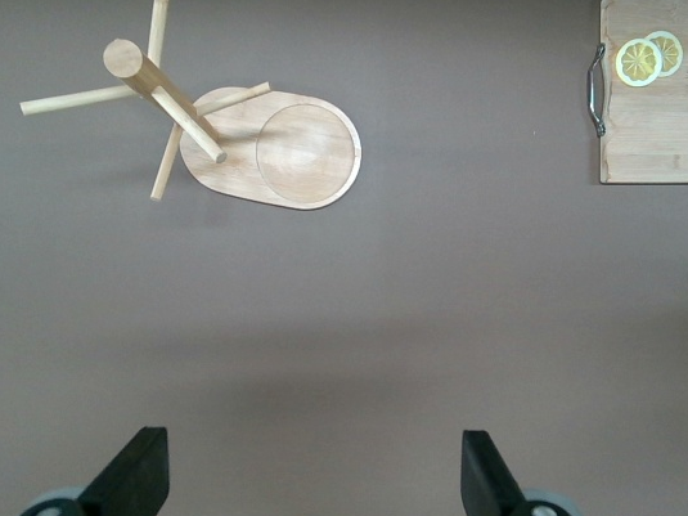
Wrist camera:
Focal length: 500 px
point (49, 36)/point (538, 481) farther from lens - point (538, 481)
farther from lens, point (198, 142) or point (282, 67) - point (282, 67)
the rack located at (274, 149) depth (from camera) - 605 millimeters
viewer distance to point (233, 30) - 598 millimeters
